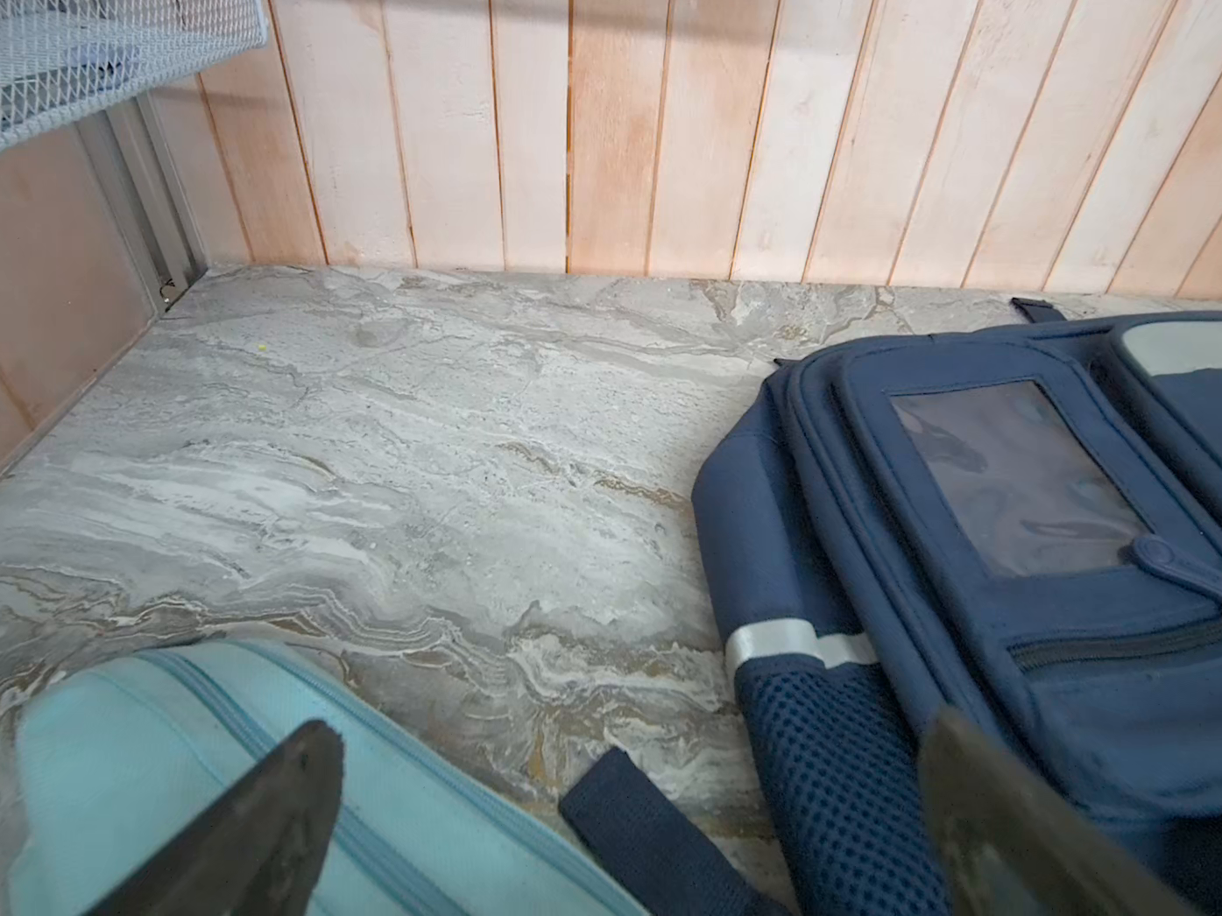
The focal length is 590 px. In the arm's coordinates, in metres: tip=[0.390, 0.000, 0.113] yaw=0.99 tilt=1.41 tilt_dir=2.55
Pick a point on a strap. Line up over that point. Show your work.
Strap: pixel (624, 819)
Where the gripper would land: below the image
Gap right in the image: about 0.006 m
Gap up in the image: about 0.028 m
Image right, in the arm's axes = (cos(yaw), sin(yaw)) = (cos(0.99), sin(0.99)) = (0.549, 0.836)
Image up, in the arm's axes = (-sin(yaw), cos(yaw)) = (-0.836, 0.549)
Move = gap right * image right + gap up * image up = 0.006 * (0.549, 0.836) + 0.028 * (-0.836, 0.549) = (-0.020, 0.020) m
Target = tip + move = (0.390, 0.000) + (-0.020, 0.020) = (0.370, 0.020) m
Distance to move = sqrt((-0.020)^2 + 0.020^2) = 0.028 m
Lined up before the move (within 0.02 m)? 0.028 >= 0.02, so no
